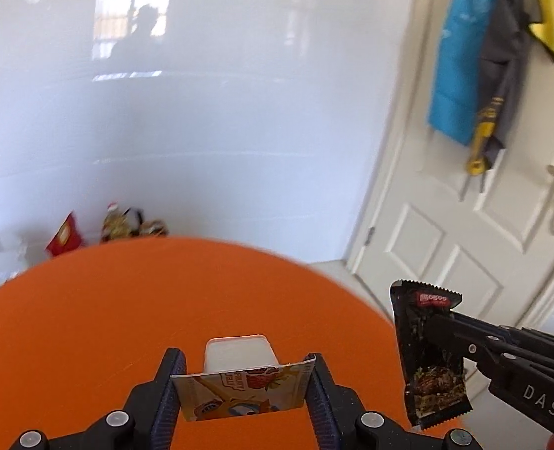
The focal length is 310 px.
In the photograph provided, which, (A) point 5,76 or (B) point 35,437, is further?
(A) point 5,76

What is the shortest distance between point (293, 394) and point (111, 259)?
10.08 inches

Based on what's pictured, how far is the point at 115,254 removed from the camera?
29.2 centimetres

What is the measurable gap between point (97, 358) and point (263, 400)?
0.530 ft

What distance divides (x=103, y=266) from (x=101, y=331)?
84 millimetres

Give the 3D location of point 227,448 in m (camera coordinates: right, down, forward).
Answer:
(-0.028, 0.141, 0.157)

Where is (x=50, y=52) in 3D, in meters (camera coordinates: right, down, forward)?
(-0.636, -0.558, 0.631)

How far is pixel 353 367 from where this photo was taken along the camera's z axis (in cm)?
23.5

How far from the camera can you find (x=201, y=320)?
0.244 metres

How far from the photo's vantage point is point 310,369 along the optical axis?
0.323 ft

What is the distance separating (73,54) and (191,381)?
992 millimetres

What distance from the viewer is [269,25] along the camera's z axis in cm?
85.1

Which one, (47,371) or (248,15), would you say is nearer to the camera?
(47,371)

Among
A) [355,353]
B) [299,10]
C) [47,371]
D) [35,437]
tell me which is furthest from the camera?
[299,10]

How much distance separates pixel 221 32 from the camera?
81.7cm

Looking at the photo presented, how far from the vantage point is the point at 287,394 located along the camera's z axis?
0.100 meters

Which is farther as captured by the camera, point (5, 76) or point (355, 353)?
point (5, 76)

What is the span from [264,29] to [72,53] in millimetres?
592

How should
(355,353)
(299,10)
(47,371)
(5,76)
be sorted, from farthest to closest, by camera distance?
(299,10)
(5,76)
(355,353)
(47,371)

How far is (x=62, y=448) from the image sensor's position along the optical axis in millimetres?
48

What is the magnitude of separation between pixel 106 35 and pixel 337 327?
95.5 centimetres

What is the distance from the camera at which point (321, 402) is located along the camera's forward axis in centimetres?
8.3

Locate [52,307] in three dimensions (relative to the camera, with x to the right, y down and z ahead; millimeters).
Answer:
(-199, 68, 215)
